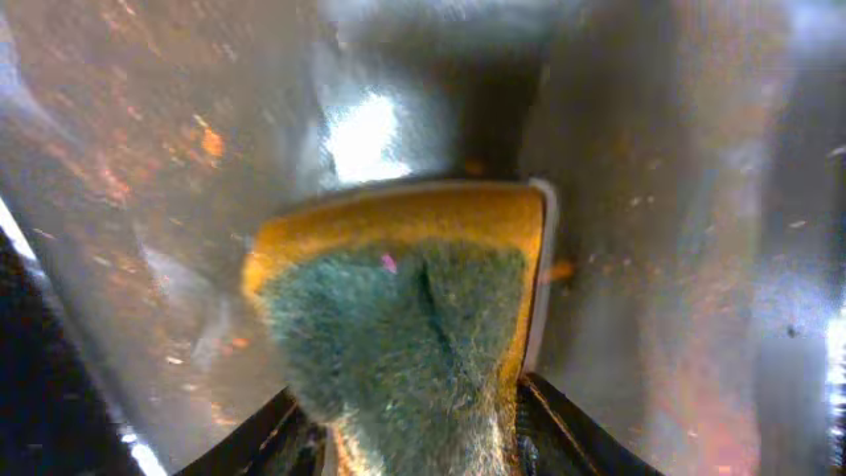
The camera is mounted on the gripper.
Lateral shift needed to align the end effector with the yellow sponge at x=411, y=304? Use cm. 0.1 centimetres to the left
Lateral shift needed to align the end effector with the black tray at x=661, y=198? Use cm. 4.9 centimetres to the right
Given the gripper's current pointing direction, how far ahead of the fingertips is the black tray at x=661, y=198? Use cm. roughly 1.0 centimetres
